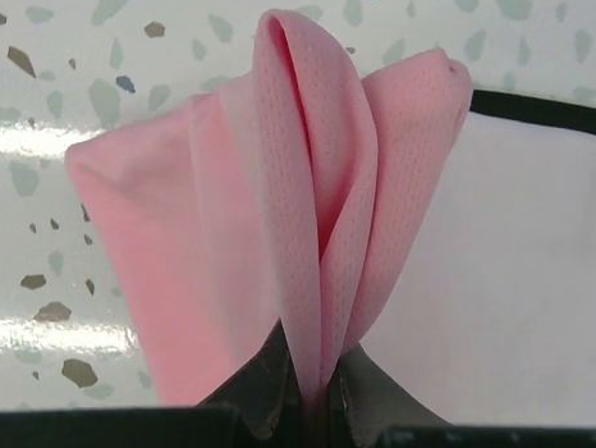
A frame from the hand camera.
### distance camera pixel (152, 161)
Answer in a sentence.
The depth is 24 cm.

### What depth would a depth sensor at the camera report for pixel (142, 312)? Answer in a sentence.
Its depth is about 26 cm.

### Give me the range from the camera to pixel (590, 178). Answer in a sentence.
The camera is 27 cm from pixel (590, 178).

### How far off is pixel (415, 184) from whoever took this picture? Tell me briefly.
Roughly 12 cm.

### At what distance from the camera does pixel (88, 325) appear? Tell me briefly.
Looks like 29 cm.

